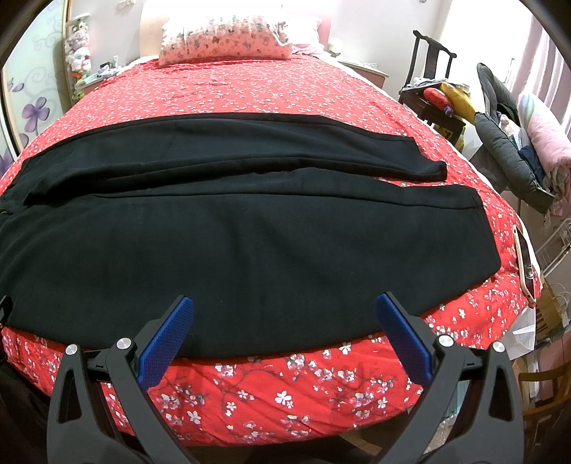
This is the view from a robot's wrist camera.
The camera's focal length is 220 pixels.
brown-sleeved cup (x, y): brown-sleeved cup not visible
